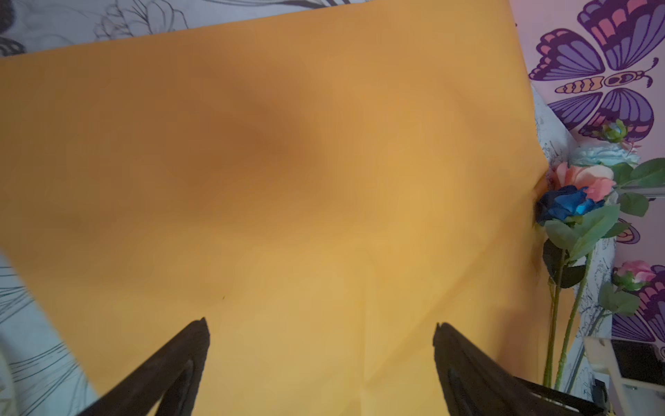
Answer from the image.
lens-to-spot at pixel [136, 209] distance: 136 mm.
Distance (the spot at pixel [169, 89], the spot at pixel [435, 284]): 285 mm.
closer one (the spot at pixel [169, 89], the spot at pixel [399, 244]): The spot at pixel [169, 89].
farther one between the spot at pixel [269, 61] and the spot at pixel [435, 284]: The spot at pixel [435, 284].
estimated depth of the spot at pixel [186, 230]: 147 mm.
